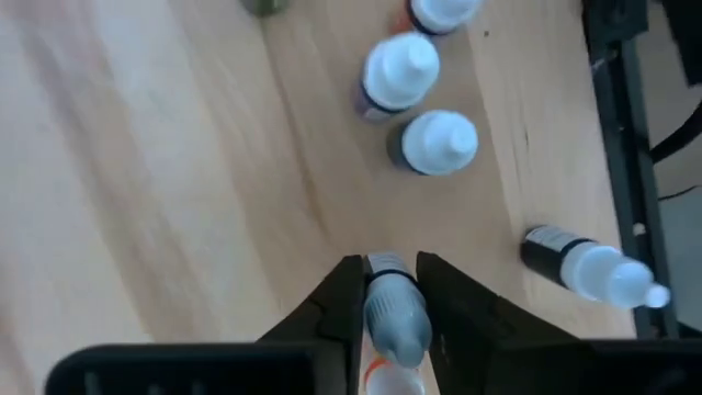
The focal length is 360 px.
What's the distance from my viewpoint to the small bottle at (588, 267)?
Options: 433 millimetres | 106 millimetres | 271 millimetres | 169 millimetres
106 millimetres
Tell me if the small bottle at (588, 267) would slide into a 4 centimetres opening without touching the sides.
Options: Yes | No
Yes
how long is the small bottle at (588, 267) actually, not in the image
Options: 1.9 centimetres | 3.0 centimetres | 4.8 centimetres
4.8 centimetres
